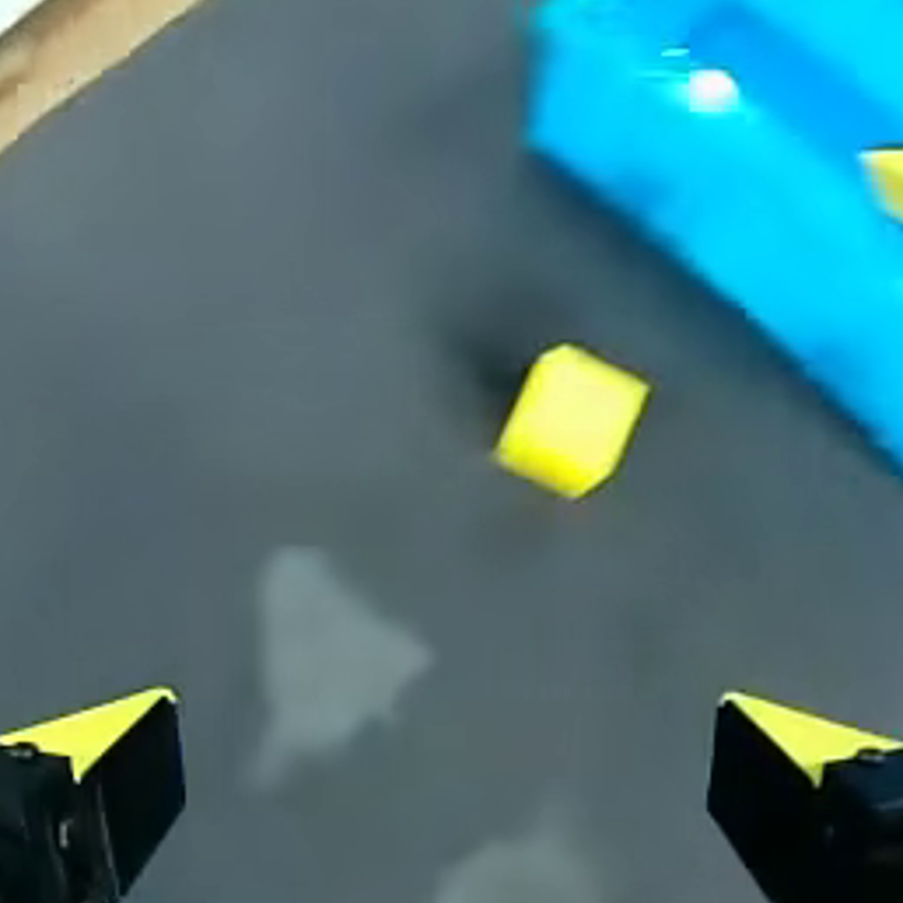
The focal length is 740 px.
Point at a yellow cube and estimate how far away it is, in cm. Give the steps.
Pixel: (575, 425)
Edge pixels: (518, 398), (627, 447)
Apparent size = √((627 − 518)² + (447 − 398)²) = 120 px
True size ≈ 3.5 cm
Distance = focal length × true size ÷ apparent size = 740 × 3.5 ÷ 120 = 21.6 cm
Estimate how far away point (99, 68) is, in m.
1.129
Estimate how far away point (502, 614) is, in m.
0.229
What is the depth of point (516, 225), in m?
0.264
